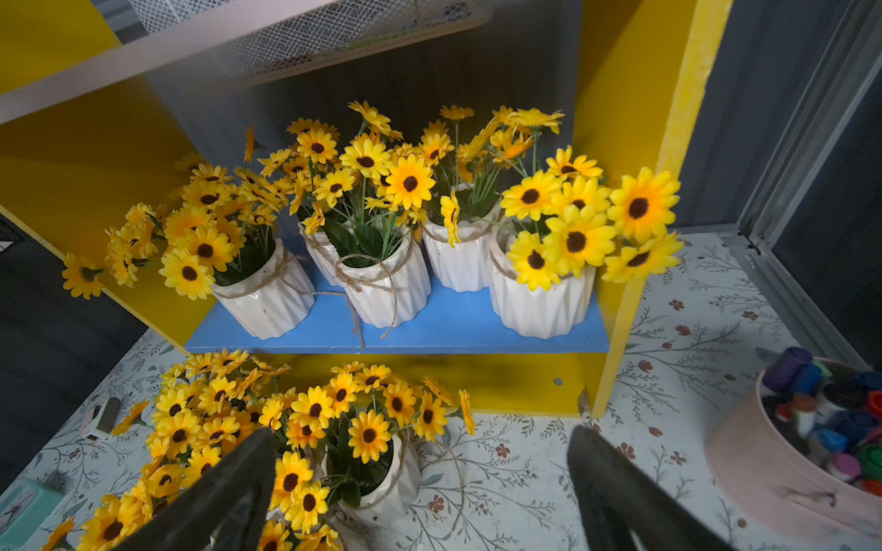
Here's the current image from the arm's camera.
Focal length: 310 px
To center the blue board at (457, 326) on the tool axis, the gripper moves 0.03m right and 0.10m down.
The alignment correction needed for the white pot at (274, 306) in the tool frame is 0.17m left and 0.10m down.
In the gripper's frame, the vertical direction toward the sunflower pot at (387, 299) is down.
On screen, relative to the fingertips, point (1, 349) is higher.
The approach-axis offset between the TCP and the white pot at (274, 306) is 0.23m.
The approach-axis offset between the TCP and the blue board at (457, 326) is 0.20m.
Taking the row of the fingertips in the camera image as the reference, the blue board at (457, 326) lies above it.
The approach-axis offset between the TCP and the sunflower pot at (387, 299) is 0.20m.
